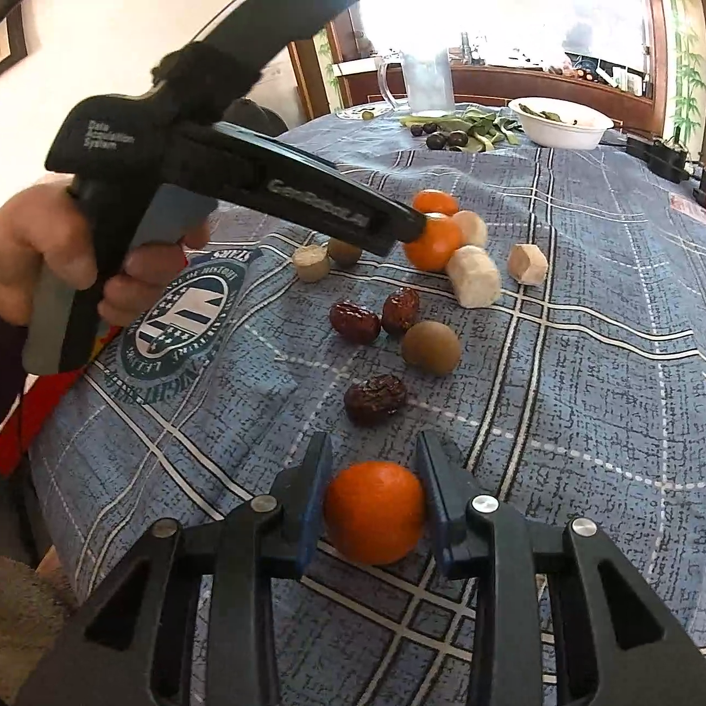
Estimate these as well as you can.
Prompt: In comparison to the blue plaid cloth at column 620, row 348, how is the round emblem placed relative to the camera: farther or closer?
Response: farther

Prompt: Where is the round emblem relative to the blue plaid cloth at column 620, row 348 in the image, left or right?
Response: left

Prompt: Is the width of the brown kiwi under 0.5 inches? Write 1 for yes and 0 for no.
Response: 0

Prompt: If the gripper picked up the brown kiwi, would it bring it closer to the camera or farther from the camera to place it at the round emblem?
Response: farther

Prompt: relative to the blue plaid cloth at column 620, row 348, is the brown kiwi left or right in the picture?
Response: left

